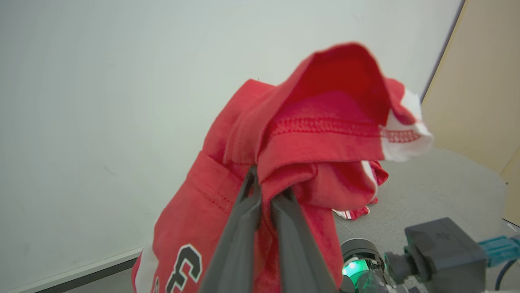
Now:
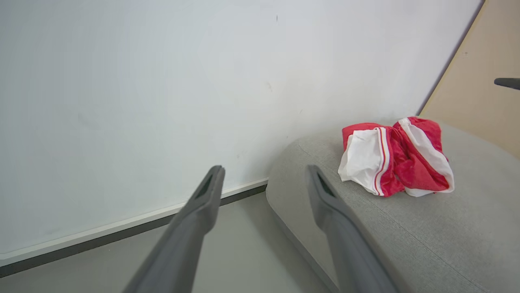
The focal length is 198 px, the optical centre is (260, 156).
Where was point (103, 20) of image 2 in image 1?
[127, 106]
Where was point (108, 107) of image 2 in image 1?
[128, 166]
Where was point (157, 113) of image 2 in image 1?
[165, 166]
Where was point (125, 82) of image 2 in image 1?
[142, 147]
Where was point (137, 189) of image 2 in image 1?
[148, 228]
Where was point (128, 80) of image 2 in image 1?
[143, 145]
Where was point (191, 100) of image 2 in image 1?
[192, 154]
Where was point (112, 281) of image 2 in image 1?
out of view
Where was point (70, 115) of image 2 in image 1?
[100, 174]
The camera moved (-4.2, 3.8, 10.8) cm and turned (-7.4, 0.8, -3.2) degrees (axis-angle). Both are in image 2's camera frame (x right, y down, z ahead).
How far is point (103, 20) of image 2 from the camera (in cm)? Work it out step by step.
In image 1: (127, 106)
Lens distortion: too large to triangulate
Estimated depth ≈ 30.1 cm
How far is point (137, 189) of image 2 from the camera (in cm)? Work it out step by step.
In image 1: (148, 228)
Lens distortion: small
Without the rotation = (148, 228) rotated by (7.4, -0.8, 3.2) degrees = (145, 194)
Shift in x = 145 - 137 = 8 px, too small to triangulate
Estimated depth ≈ 50.0 cm
